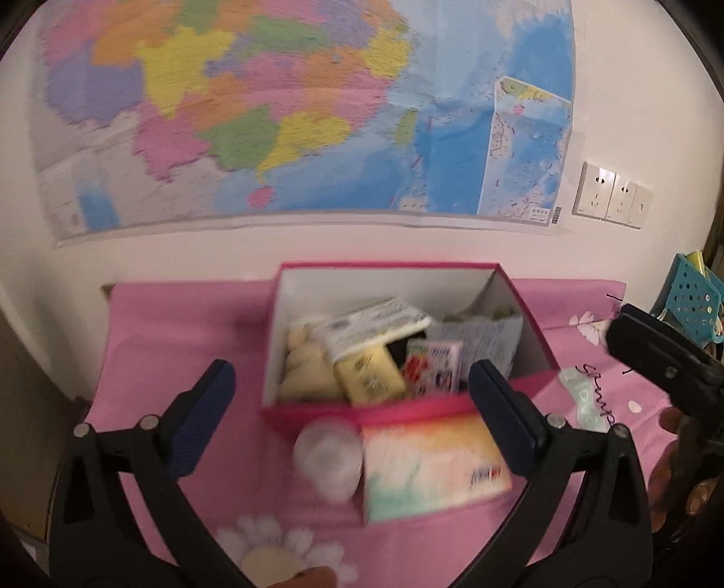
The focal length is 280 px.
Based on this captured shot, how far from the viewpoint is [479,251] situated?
361 millimetres

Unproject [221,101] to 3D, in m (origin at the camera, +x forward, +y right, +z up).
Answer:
(0.236, -0.144, 0.203)

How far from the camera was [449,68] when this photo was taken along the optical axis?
0.719 ft

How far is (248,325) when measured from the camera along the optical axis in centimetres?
36.9

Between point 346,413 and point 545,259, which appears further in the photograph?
point 545,259

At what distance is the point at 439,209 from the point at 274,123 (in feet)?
0.720

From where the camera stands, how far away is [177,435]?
2.40 inches

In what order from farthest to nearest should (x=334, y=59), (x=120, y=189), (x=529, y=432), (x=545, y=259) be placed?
(x=545, y=259) > (x=120, y=189) > (x=334, y=59) > (x=529, y=432)

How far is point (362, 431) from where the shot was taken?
21.3 centimetres

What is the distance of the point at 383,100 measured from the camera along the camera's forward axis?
0.246 meters

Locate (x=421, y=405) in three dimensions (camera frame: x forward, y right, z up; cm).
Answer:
(19.6, 5.4, -9.4)

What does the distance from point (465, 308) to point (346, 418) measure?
25.6 centimetres

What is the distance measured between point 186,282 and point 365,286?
0.267 meters

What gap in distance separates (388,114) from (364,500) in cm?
36.1

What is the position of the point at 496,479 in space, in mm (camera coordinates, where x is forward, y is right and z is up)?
(165, 121, -162)

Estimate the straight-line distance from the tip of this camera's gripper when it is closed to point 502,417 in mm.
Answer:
76

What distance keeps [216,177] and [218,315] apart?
7.53 inches

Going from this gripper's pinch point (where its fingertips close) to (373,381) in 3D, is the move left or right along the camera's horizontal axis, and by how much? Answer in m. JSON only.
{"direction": "right", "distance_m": 0.022}

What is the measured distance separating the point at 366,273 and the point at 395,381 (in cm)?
13.2

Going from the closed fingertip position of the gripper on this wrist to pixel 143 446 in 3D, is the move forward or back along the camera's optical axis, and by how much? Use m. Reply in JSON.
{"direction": "back", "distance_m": 0.079}

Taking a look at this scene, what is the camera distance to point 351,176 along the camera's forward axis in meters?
0.299

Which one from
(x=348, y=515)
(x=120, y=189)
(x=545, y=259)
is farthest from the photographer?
(x=545, y=259)

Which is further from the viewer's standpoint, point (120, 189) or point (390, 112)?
point (120, 189)

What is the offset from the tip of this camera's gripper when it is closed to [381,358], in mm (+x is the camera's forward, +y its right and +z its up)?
(136, 30, -38)

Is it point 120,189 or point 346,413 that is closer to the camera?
point 346,413

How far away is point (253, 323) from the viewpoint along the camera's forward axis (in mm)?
369

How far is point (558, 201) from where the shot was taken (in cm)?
31.0
